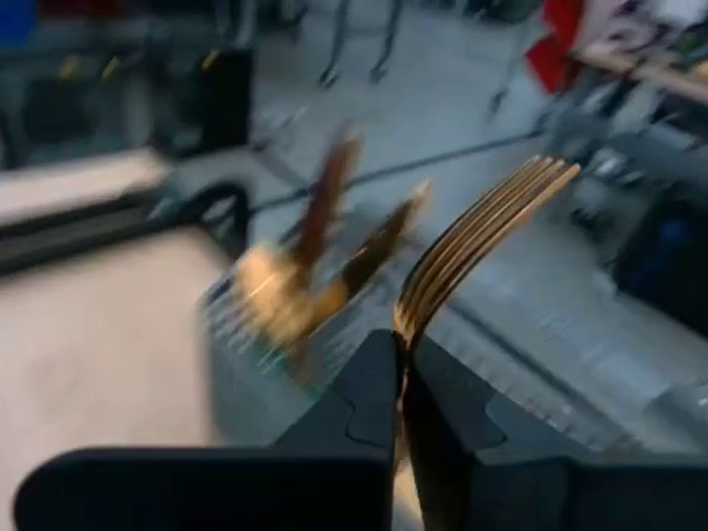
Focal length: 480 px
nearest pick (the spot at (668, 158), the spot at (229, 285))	the spot at (229, 285)
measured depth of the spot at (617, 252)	240 cm
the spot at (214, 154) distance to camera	242 cm
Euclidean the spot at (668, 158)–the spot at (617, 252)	51 cm
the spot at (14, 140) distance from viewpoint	185 cm
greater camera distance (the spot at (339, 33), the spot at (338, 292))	the spot at (339, 33)
